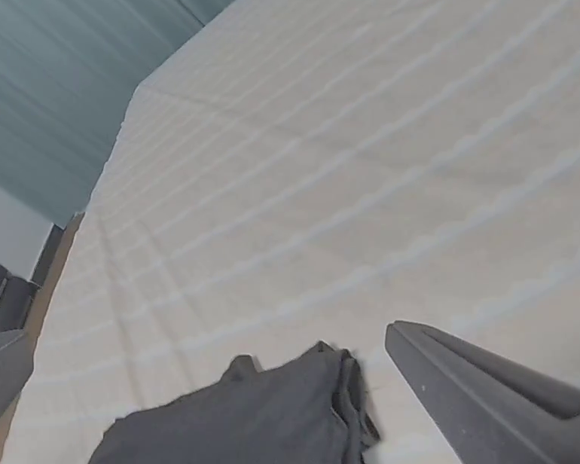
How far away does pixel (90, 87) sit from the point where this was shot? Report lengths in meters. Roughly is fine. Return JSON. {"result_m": 1.6}
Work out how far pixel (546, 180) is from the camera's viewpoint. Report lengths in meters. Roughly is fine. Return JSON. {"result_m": 0.3}
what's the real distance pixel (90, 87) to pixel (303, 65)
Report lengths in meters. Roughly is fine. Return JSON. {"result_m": 1.4}
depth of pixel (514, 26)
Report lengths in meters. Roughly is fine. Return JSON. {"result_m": 0.4}
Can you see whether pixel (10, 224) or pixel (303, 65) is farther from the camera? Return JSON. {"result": "pixel (10, 224)"}
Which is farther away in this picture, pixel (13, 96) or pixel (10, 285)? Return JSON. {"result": "pixel (10, 285)"}
